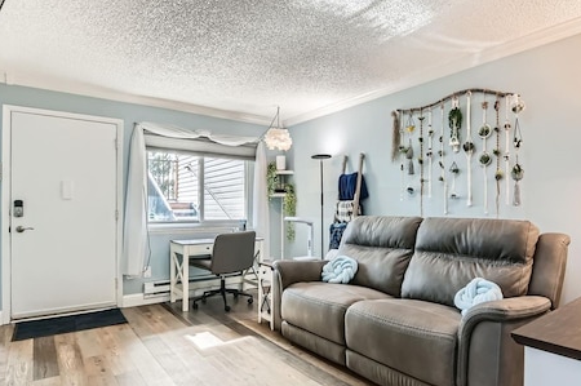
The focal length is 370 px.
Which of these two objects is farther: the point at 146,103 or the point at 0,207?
the point at 146,103

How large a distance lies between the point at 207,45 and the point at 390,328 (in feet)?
8.16

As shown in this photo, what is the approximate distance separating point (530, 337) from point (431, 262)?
1851 millimetres

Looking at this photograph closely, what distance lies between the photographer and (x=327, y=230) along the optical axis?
4.70 m

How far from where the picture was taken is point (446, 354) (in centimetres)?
183

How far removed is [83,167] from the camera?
13.6ft

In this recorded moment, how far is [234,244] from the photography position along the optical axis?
410 centimetres

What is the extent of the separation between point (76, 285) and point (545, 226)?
4432 mm

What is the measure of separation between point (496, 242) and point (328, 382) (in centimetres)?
143

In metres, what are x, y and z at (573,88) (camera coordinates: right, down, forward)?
(1.99, -0.73, 2.49)

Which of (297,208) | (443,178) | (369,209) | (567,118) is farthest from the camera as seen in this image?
(297,208)

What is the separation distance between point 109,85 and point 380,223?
315 cm

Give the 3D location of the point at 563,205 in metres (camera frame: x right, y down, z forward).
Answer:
(1.95, 0.09, 2.50)

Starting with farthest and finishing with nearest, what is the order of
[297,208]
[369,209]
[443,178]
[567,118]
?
1. [297,208]
2. [369,209]
3. [443,178]
4. [567,118]

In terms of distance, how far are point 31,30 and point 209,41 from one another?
4.15 feet

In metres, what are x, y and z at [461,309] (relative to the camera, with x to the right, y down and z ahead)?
(1.06, 0.72, 2.19)

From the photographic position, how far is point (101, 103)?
430 centimetres

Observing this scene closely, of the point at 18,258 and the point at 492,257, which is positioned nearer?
the point at 492,257

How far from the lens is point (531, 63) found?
2.73 meters

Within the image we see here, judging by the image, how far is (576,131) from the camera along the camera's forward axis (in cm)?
246

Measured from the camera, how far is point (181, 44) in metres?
3.02

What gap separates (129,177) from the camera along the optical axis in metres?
4.36

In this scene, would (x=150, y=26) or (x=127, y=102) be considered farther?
(x=127, y=102)
